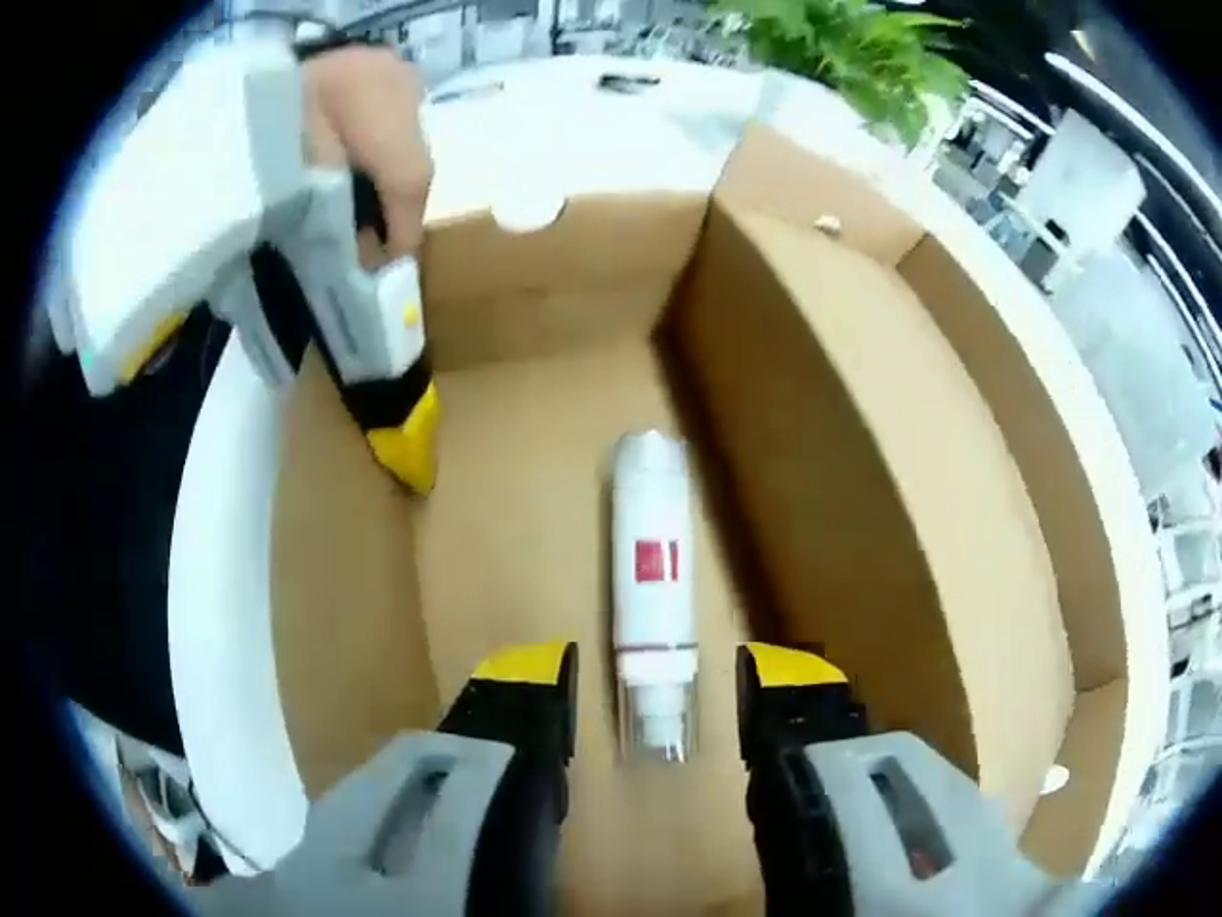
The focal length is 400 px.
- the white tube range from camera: 14.6 cm
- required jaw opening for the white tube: 2.7 cm
